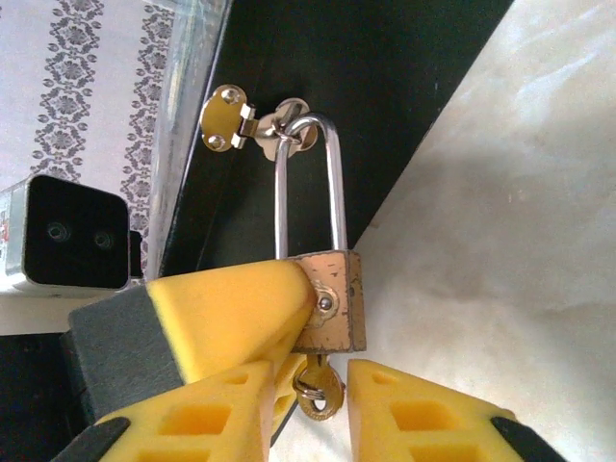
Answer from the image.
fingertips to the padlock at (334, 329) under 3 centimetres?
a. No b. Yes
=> b.
